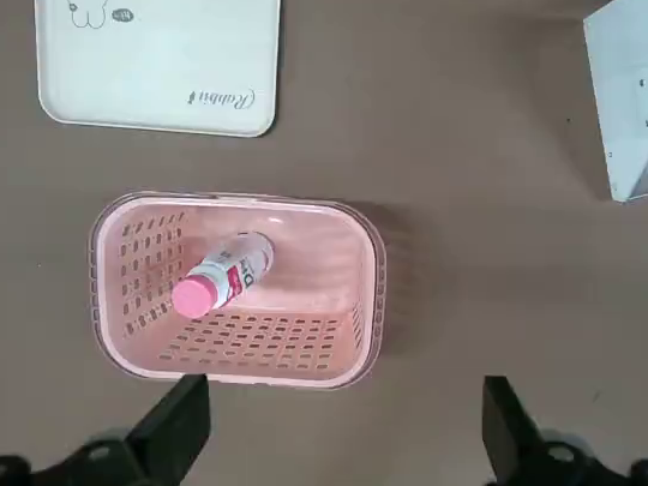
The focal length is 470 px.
- The bottle at <243, 261> left of the gripper? Format: JSON
- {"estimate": true}
- Project the fingertip-to-bottle at <243, 261> vector onto the approach axis: how long is it? Measure in mm. Format: JSON
- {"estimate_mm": 361}
- how far the pink cap at <195, 295> from gripper fingers
Measure in mm. Format: JSON
- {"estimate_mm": 323}
